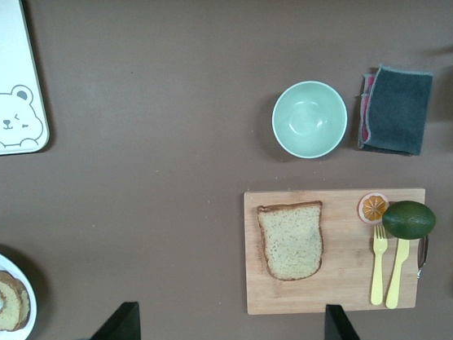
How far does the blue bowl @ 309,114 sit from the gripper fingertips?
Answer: Approx. 436mm
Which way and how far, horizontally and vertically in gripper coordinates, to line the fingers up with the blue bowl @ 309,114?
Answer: 105mm right, 156mm up
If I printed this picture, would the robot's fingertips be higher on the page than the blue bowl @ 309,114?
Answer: No
